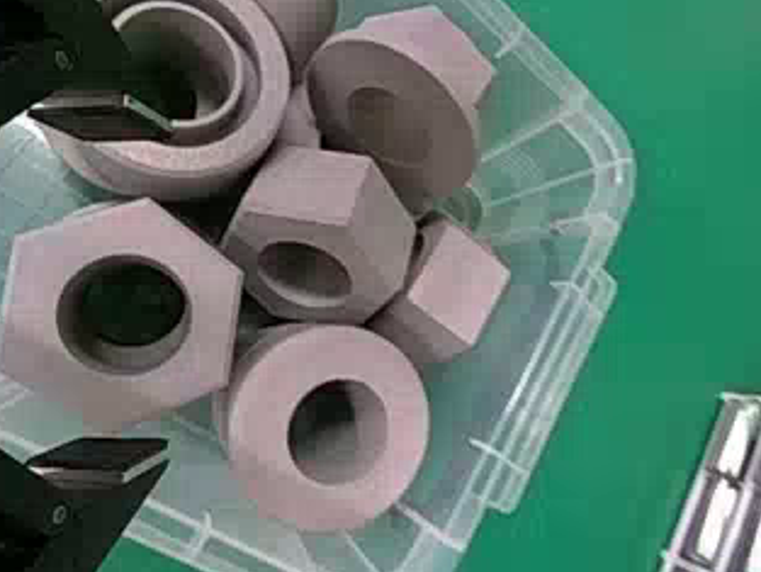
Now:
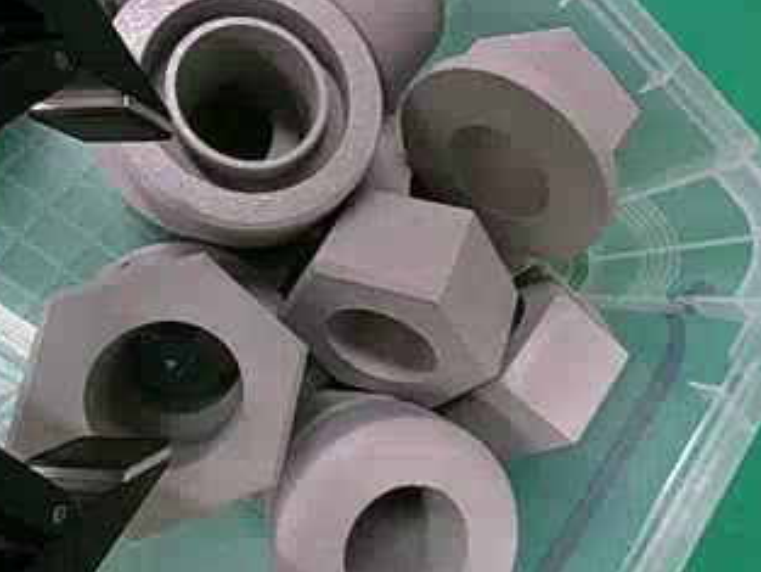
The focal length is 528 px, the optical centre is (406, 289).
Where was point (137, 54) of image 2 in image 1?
hidden
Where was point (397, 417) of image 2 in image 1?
[321, 328]
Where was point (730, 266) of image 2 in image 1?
[582, 196]
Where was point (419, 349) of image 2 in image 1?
[336, 274]
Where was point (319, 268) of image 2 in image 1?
[247, 207]
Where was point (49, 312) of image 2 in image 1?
[17, 252]
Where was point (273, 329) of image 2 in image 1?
[212, 258]
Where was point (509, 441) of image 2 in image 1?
[420, 353]
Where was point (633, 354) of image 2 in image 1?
[514, 273]
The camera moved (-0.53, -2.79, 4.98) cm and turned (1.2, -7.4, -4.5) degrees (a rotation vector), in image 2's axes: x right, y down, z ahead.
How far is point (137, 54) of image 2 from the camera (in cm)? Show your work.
Match in image 1: hidden, so can't triangulate
Depth: about 17.6 cm
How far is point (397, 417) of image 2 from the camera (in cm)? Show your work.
Match in image 1: (321, 328)
Lens distortion: small
With the camera's turn undone = (321, 328) rotated by (-1.2, 7.4, 4.5) degrees = (387, 335)
Parallax in y = 335 - 417 = -82 px
Pixels from centre = 335 - 289 = 46 px
Depth = (focal length * move down - pixels from centre * move ahead) / parallax = (528 * (-2.79) - 46 * 4.98) / (-82) = (-1473.12 - 229.08) / (-82) = -1702.2 / (-82) = 20.8 cm
